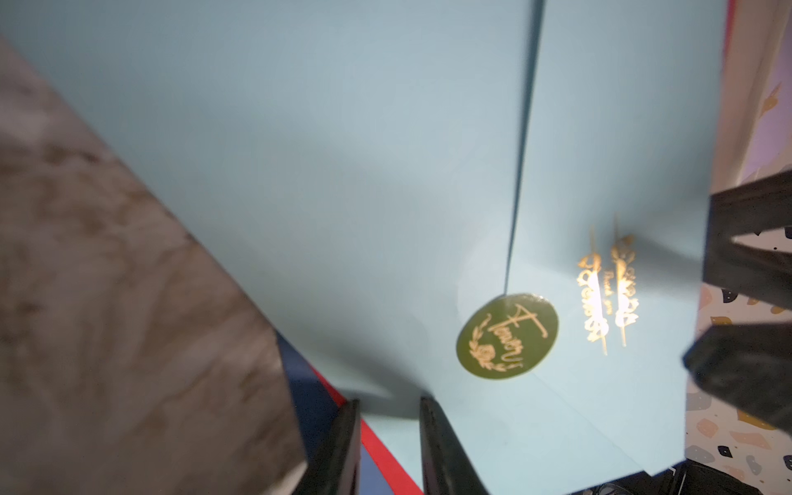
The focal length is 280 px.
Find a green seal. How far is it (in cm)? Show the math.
Position in the image: (507, 337)
Edge pixels: (471, 373), (546, 299)
Size in pixels = √((546 - 471)² + (373 - 299)²) = 105 px
True size ≈ 3.3 cm
Depth = focal length · true size / size in pixels = 280 · 3.3 / 105 = 8.8 cm
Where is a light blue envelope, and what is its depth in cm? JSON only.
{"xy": [320, 129], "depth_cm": 5.3}
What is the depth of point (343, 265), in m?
0.068
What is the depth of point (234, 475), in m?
0.077
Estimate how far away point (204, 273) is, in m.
0.062
